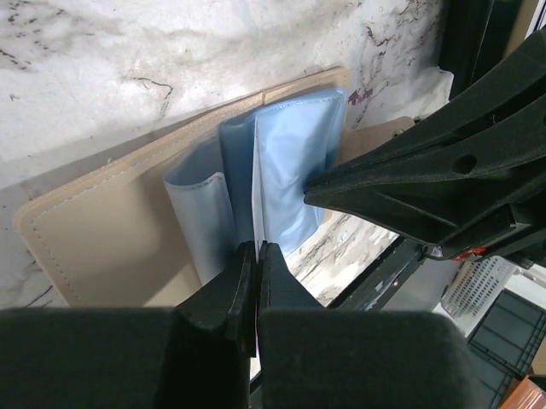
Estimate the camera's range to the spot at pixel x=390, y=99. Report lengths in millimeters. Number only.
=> 229
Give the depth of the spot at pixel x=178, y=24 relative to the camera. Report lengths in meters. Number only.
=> 0.107
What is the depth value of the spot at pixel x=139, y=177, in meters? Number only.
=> 0.120
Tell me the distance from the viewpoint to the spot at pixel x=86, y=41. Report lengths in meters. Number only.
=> 0.092
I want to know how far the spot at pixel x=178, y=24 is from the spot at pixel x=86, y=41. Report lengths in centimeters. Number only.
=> 2.9
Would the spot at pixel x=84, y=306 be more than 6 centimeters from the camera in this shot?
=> Yes
